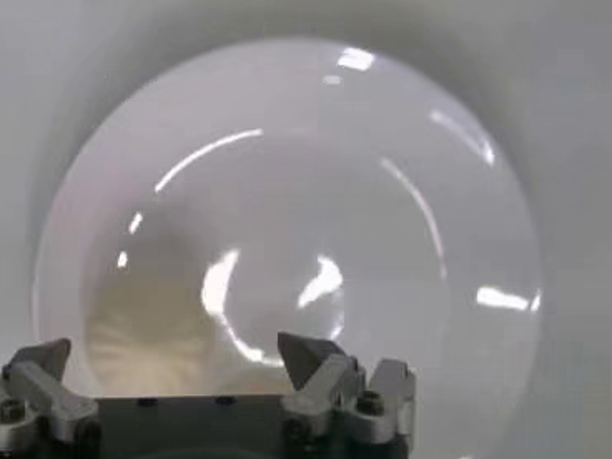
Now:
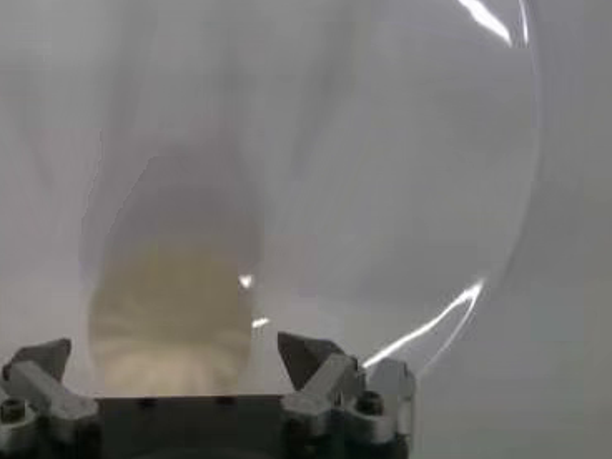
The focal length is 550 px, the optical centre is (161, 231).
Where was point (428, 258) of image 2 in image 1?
[462, 390]
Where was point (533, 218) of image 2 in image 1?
[547, 356]
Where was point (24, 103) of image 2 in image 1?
[153, 276]
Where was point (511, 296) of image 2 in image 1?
[532, 418]
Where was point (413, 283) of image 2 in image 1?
[450, 409]
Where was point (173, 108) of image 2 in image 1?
[263, 277]
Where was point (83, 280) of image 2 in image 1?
hidden
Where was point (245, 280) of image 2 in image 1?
hidden
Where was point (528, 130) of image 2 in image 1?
[538, 296]
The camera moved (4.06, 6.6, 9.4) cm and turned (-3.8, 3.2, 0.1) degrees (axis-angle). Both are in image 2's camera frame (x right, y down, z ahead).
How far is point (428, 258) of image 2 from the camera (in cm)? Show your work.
Same point in image 1: (462, 390)
Lens distortion: small
Without the rotation = (462, 390) rotated by (3.8, -3.2, -0.1) degrees = (419, 347)
Shift in y = 347 - 258 = 89 px
Pixels from centre = 347 - 231 = 116 px
Depth = (focal length * move down - pixels from centre * move ahead) / shift = (550 * 6.6 - 116 * 9.4) / 89 = (3630 - 1090.4) / 89 = 2539.6 / 89 = 28.5 cm
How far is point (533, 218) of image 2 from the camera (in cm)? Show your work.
Same point in image 1: (547, 356)
Lens distortion: small
Without the rotation = (547, 356) rotated by (3.8, -3.2, -0.1) degrees = (499, 314)
Shift in y = 314 - 218 = 96 px
Pixels from centre = 314 - 231 = 83 px
Depth = (focal length * move down - pixels from centre * move ahead) / shift = (550 * 6.6 - 83 * 9.4) / 96 = (3630 - 780.2) / 96 = 2849.8 / 96 = 29.7 cm
